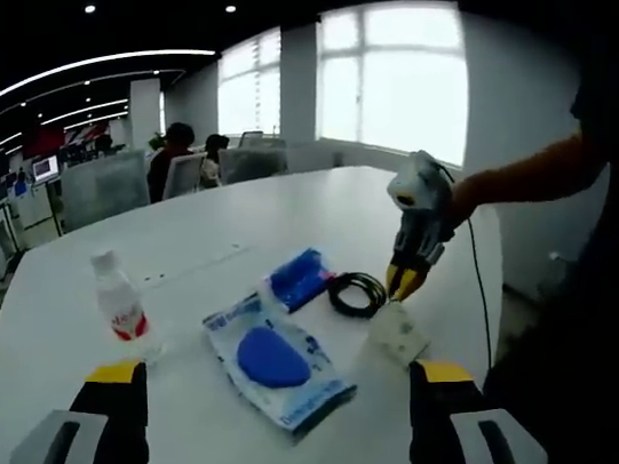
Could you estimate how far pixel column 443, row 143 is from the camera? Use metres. 1.91
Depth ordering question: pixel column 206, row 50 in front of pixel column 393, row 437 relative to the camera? nope
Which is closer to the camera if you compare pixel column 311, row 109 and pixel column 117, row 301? pixel column 117, row 301
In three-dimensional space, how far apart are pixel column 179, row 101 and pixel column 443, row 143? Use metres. 6.18
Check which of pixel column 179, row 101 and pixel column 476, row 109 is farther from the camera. pixel column 179, row 101
